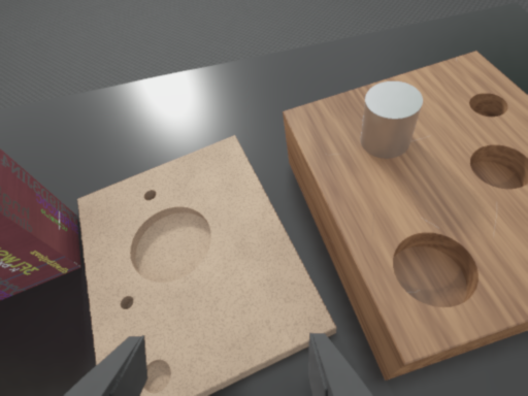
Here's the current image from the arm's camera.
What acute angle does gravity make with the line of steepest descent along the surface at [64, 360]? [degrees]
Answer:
90
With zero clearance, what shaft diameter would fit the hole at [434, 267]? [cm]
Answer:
3.1
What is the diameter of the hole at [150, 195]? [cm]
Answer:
0.8
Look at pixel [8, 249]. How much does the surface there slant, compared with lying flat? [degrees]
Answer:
90
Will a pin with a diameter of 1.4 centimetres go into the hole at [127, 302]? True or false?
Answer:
false
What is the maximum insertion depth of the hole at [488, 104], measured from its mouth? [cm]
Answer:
1.3
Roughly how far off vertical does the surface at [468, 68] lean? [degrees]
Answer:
90
